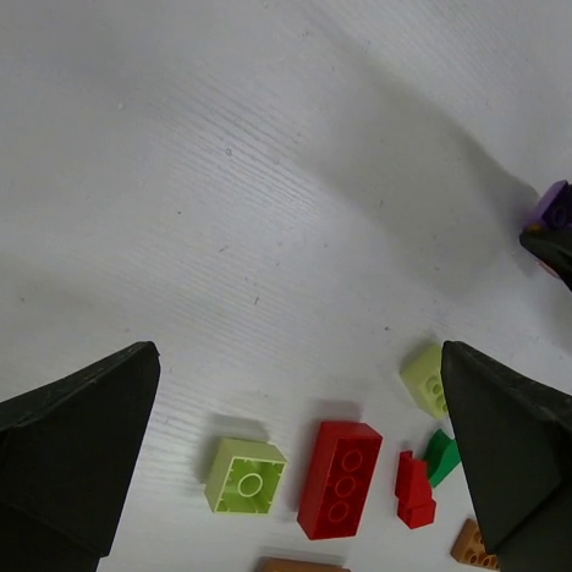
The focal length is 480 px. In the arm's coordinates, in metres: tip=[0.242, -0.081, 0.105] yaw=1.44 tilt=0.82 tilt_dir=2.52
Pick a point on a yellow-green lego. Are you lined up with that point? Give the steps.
Yellow-green lego: at (245, 476)
Going straight down, the gripper lands at: (214, 299)
Gap right in the image ≈ 0.007 m
Gap up in the image ≈ -0.088 m
Image right, in the arm's axes = (cos(yaw), sin(yaw)) = (cos(1.44), sin(1.44)) = (0.130, 0.991)
Image up, in the arm's axes = (-sin(yaw), cos(yaw)) = (-0.991, 0.130)
Move = gap right * image right + gap up * image up = 0.007 * (0.130, 0.991) + (-0.088) * (-0.991, 0.130) = (0.088, -0.005) m
Goal = tip + move = (0.242, -0.081) + (0.088, -0.005) = (0.330, -0.086) m
Distance to move = sqrt(0.088^2 + (-0.005)^2) = 0.088 m
Lined up (within 0.02 m)? 0.088 >= 0.02, so no
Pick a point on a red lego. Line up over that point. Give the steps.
Red lego: at (348, 446)
Going straight down, the gripper lands at: (214, 299)
Gap right in the image ≈ 0.068 m
Gap up in the image ≈ -0.087 m
Image right, in the arm's axes = (cos(yaw), sin(yaw)) = (cos(1.44), sin(1.44)) = (0.130, 0.991)
Image up, in the arm's axes = (-sin(yaw), cos(yaw)) = (-0.991, 0.130)
Move = gap right * image right + gap up * image up = 0.068 * (0.130, 0.991) + (-0.087) * (-0.991, 0.130) = (0.095, 0.056) m
Goal = tip + move = (0.242, -0.081) + (0.095, 0.056) = (0.337, -0.025) m
Distance to move = sqrt(0.095^2 + 0.056^2) = 0.110 m
Already lined up (within 0.02 m)? 0.110 >= 0.02, so no
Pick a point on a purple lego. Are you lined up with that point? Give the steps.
Purple lego: at (557, 213)
Going straight down, the gripper lands at: (214, 299)
Gap right in the image ≈ 0.213 m
Gap up in the image ≈ 0.040 m
Image right, in the arm's axes = (cos(yaw), sin(yaw)) = (cos(1.44), sin(1.44)) = (0.130, 0.991)
Image up, in the arm's axes = (-sin(yaw), cos(yaw)) = (-0.991, 0.130)
Move = gap right * image right + gap up * image up = 0.213 * (0.130, 0.991) + 0.040 * (-0.991, 0.130) = (-0.012, 0.216) m
Goal = tip + move = (0.242, -0.081) + (-0.012, 0.216) = (0.230, 0.135) m
Distance to move = sqrt((-0.012)^2 + 0.216^2) = 0.216 m
Lined up (within 0.02 m)? 0.216 >= 0.02, so no
